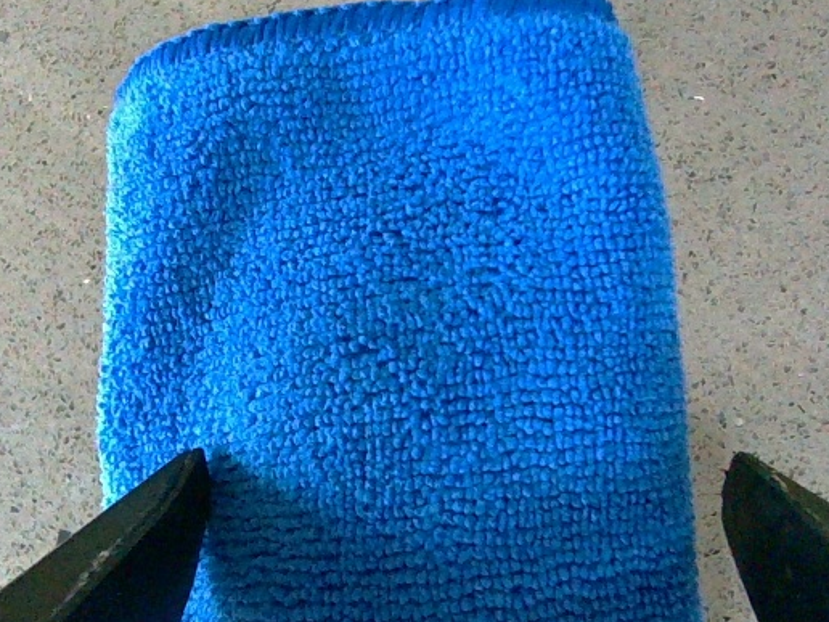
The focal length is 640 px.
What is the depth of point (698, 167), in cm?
25.0
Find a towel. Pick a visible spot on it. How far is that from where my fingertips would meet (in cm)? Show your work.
Where the fingertips would meet: at (457, 477), depth: about 10.2 cm
Towel: at (387, 269), depth: about 9.5 cm
Forward = object depth - fingertip depth = 9.5 - 10.2 = -0.7 cm
Right of the fingertips: about -1.1 cm
Down from the fingertips: about -3.2 cm
Straight-line distance = sqrt(forward^2 + right^2 + down^2) = sqrt((-0.7)^2 + (-1.1)^2 + (-3.2)^2) = 3.5 cm
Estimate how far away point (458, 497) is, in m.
0.088
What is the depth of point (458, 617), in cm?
8.6
